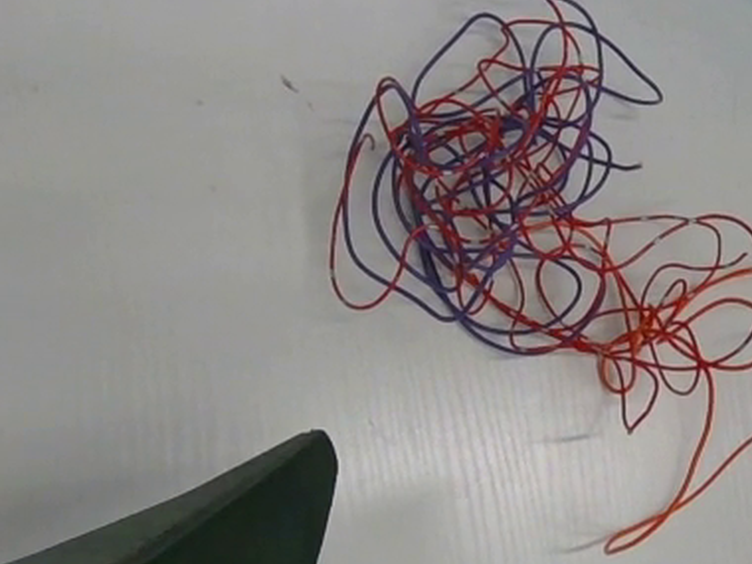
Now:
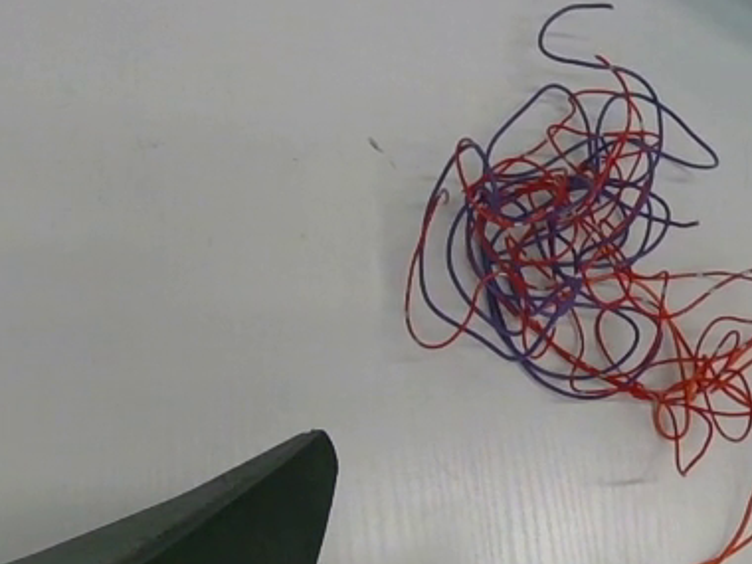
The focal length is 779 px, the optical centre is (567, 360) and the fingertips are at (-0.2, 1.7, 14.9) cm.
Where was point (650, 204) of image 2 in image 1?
[590, 145]
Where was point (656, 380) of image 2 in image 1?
[600, 332]
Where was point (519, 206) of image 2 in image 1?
[450, 150]
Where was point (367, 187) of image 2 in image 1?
[282, 132]
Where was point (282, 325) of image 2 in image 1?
[195, 288]
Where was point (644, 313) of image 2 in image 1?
[587, 264]
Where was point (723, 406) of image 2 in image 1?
[670, 360]
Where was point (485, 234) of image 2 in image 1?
[414, 182]
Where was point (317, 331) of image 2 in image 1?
[235, 294]
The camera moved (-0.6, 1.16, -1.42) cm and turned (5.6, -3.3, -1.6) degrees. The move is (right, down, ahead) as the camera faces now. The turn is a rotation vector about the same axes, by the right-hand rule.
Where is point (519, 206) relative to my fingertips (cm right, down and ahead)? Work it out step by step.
Same point in image 1: (450, 150)
Lens distortion: small
Corrected for the turn = (450, 150) rotated by (-5.6, 3.3, 1.6) degrees = (502, 228)
Disparity in y = 228 − 206 = 22 px
Pixels from centre = 228 − 360 = -132 px
Depth = (focal length × move down − pixels from centre × move ahead) ÷ disparity = (779 × 1.16 − (-132) × (-1.42)) ÷ 22 = (903.64 − 187.44) ÷ 22 = 716.2 ÷ 22 = 32.6 cm
Right of the camera = (x − centre x) × depth ÷ focal length = (519 − 567) × 32.6 ÷ 779 = -2.0 cm
Down from the camera = (y − centre y) × depth ÷ focal length = (206 − 360) × 32.6 ÷ 779 = -6.4 cm
From the fingertips = (right, down, depth) − fingertips = (-2.0, -6.4, 32.6) − (-0.2, 1.7, 14.9) = (-1.8, -8.1, 17.7) cm
Is that point where the fingertips would close? no
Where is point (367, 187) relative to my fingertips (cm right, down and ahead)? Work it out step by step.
Same point in image 1: (282, 132)
Lens distortion: small
Corrected for the turn = (282, 132) rotated by (-5.6, 3.3, 1.6) degrees = (343, 209)
Disparity in x = 343 − 367 = -24 px
Pixels from centre = 343 − 567 = -224 px
Depth = (focal length × move right − pixels from centre × move ahead) ÷ disparity = (779 × (-0.6) − (-224) × (-1.42)) ÷ (-24) = (-467.4 − 318.08) ÷ (-24) = -785.48 ÷ (-24) = 32.7 cm
Right of the camera = (x − centre x) × depth ÷ focal length = (367 − 567) × 32.7 ÷ 779 = -8.4 cm
Down from the camera = (y − centre y) × depth ÷ focal length = (187 − 360) × 32.7 ÷ 779 = -7.3 cm
From the fingertips = (right, down, depth) − fingertips = (-8.4, -7.3, 32.7) − (-0.2, 1.7, 14.9) = (-8.2, -9.0, 17.8) cm
Is that point where the fingertips would close? no
